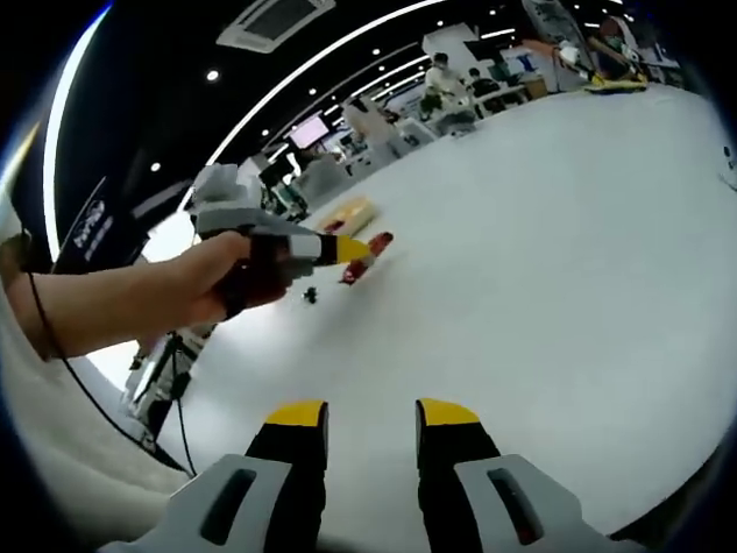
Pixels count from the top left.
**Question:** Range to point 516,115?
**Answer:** 0.597m

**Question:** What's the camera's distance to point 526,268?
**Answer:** 0.170m

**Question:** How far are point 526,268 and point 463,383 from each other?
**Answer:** 0.107m

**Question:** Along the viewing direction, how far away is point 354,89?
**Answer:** 4.836m

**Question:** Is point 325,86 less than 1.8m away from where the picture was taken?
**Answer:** nope

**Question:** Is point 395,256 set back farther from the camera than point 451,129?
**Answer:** nope

